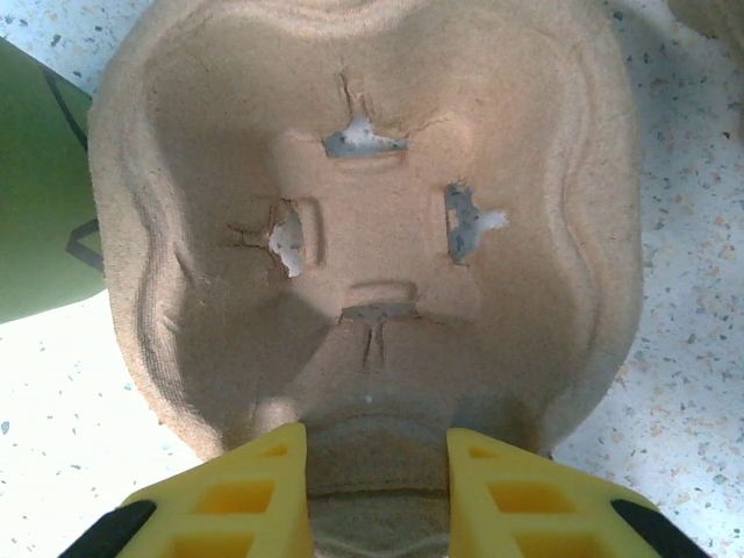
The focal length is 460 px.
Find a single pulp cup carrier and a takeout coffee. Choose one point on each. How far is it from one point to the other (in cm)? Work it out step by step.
Single pulp cup carrier: at (372, 198), depth: about 12.7 cm
Takeout coffee: at (36, 198), depth: about 8.9 cm
Difference in the image plane: about 6.7 cm
Depth difference = 12.7 - 8.9 = 3.8 cm
Straight-line distance = sqrt(difference in the image plane^2 + depth difference^2) = sqrt(6.7^2 + 3.8^2) = 7.7 cm
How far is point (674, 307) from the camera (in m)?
0.135
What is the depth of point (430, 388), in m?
0.093
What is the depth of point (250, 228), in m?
0.114
